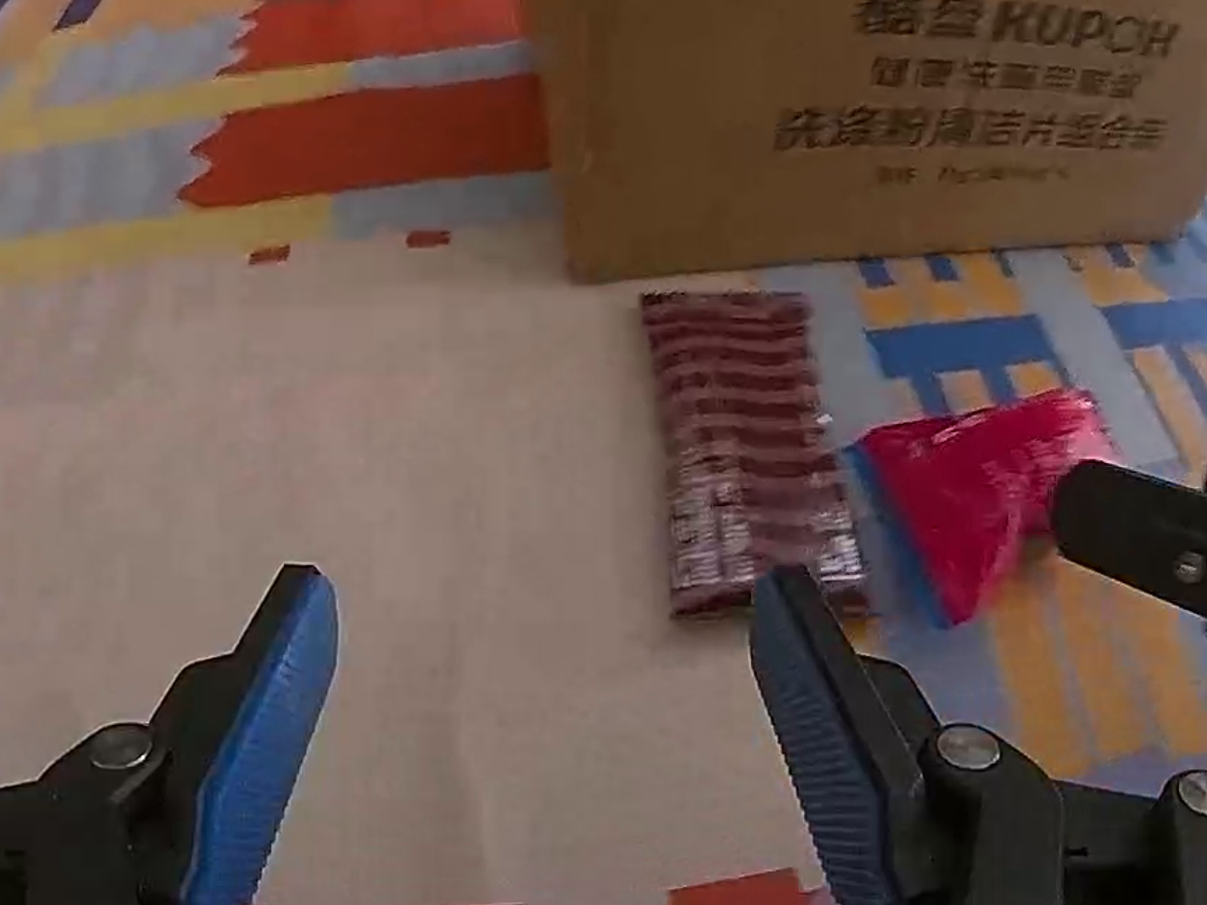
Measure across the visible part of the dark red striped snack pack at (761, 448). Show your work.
True size ≈ 4.0 cm
Opposite edges: (665, 459), (827, 441)
Size in pixels = √((827 - 665)² + (459 - 441)²) = 163 px
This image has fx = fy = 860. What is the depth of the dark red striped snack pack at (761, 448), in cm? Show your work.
Depth = focal length × true size / size in pixels = 860 × 4.0 / 163 = 21.1 cm
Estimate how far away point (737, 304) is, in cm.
23.2
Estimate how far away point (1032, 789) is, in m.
0.065
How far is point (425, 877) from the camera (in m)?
0.147
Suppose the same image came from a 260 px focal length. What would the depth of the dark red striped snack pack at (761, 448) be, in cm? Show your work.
Depth = focal length × true size / size in pixels = 260 × 4.0 / 163 = 6.4 cm
